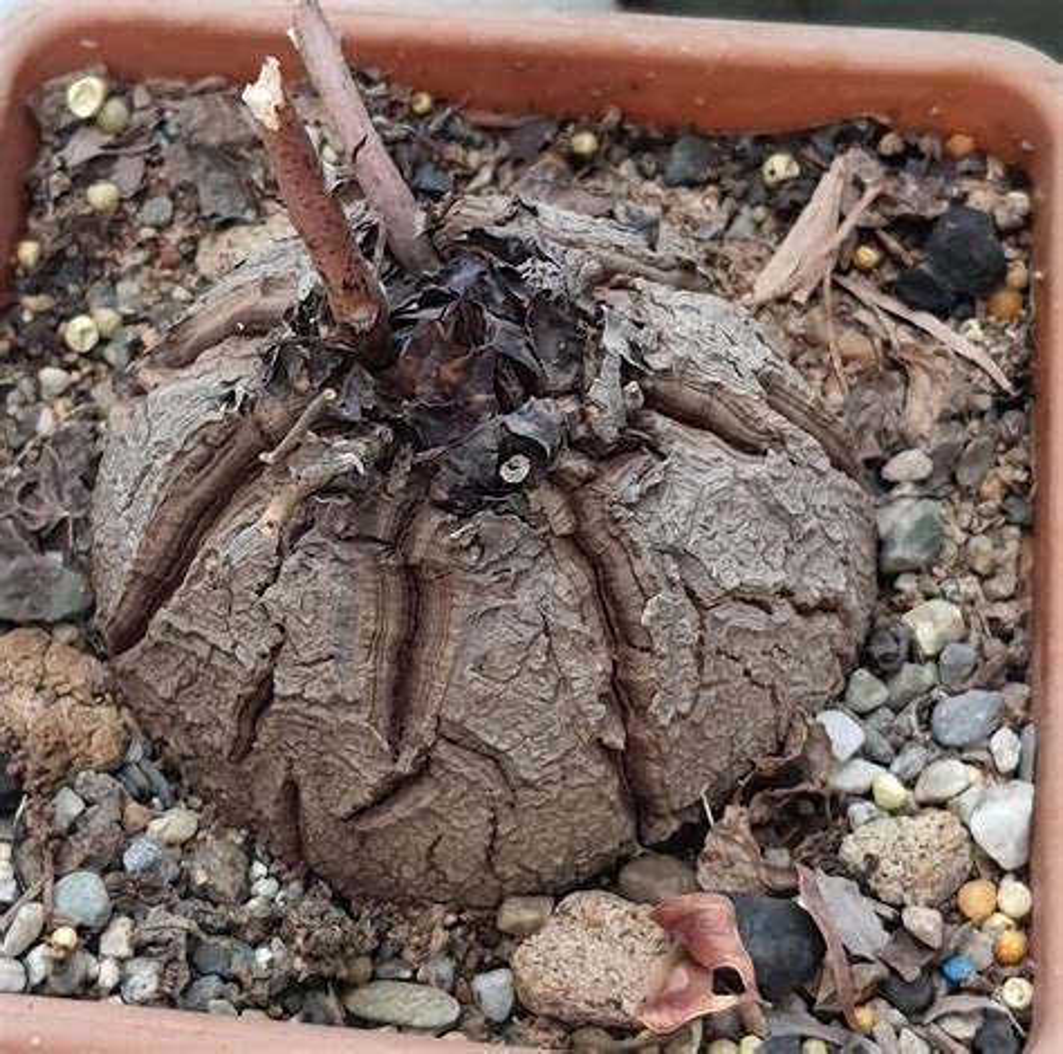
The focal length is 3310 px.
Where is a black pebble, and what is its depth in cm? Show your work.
Location: (779, 942)
Edges: (743, 893), (801, 985)
Apparent span = √((801 - 743)² + (985 - 893)²) = 109 px
True span ≈ 1.1 cm
Distance from the camera = focal length × true span / apparent span = 3310 × 1.1 / 109 = 33.4 cm
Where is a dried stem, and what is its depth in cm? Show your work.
Location: (319, 216)
Edges: (259, 75), (382, 362)
Apparent span = √((382 - 259)² + (362 - 75)²) = 312 px
True span ≈ 2.7 cm
Distance from the camera = focal length × true span / apparent span = 3310 × 2.7 / 312 = 28.6 cm
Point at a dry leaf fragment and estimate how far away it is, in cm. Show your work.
Location: (927, 326)
Edges: (837, 274), (1012, 386)
Apparent span = √((1012 - 837)² + (386 - 274)²) = 208 px
True span ≈ 2.5 cm
Distance from the camera = focal length × true span / apparent span = 3310 × 2.5 / 208 = 39.8 cm
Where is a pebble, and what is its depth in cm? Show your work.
Location: (909, 857)
Edges: (839, 855), (969, 857)
Apparent span = √((969 - 839)² + (857 - 855)²) = 130 px
True span ≈ 1.4 cm
Distance from the camera = focal length × true span / apparent span = 3310 × 1.4 / 130 = 35.6 cm
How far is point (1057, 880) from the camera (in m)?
0.35
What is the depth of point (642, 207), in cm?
40.2
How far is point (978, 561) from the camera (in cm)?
37.7
